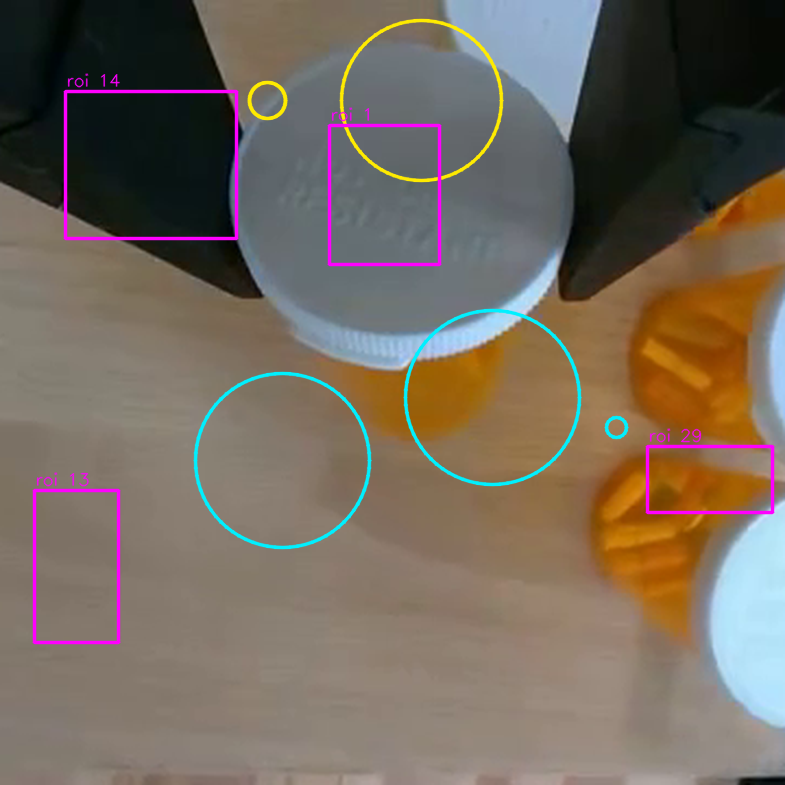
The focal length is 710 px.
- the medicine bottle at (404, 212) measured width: 44 millimeters
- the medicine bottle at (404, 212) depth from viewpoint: 89 millimeters
